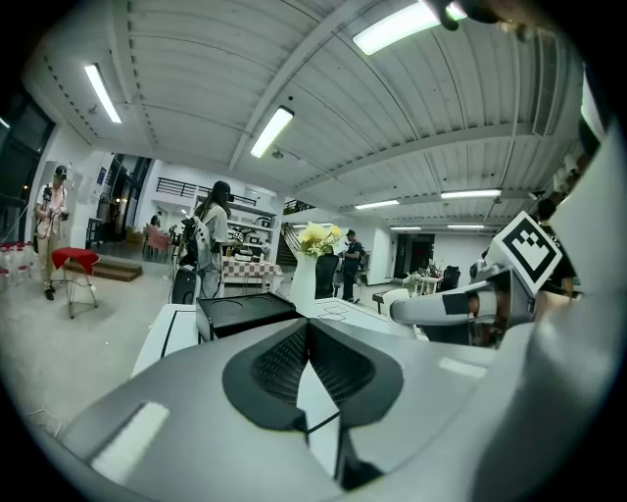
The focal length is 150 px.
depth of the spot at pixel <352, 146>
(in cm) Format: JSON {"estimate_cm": 222}
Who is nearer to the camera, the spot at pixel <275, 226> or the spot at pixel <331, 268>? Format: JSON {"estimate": "spot at pixel <331, 268>"}
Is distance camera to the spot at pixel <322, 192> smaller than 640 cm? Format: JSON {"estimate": true}
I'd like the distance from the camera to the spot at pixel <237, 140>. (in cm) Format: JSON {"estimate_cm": 228}
